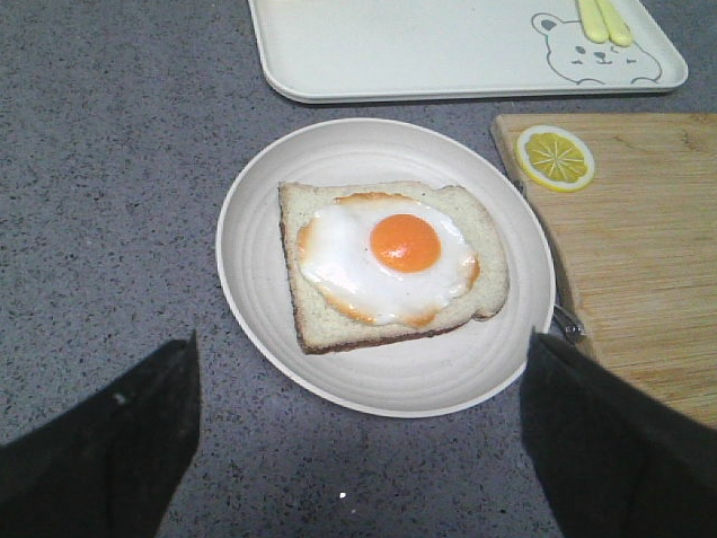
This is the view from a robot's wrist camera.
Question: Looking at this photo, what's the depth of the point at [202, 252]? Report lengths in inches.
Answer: Depth: 12.8in.

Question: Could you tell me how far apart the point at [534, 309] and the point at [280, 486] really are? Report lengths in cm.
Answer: My estimate is 17.2cm.

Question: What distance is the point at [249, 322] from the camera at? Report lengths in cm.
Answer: Roughly 28.7cm.

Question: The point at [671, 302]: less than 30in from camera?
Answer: Yes

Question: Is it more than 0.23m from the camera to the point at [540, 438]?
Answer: No

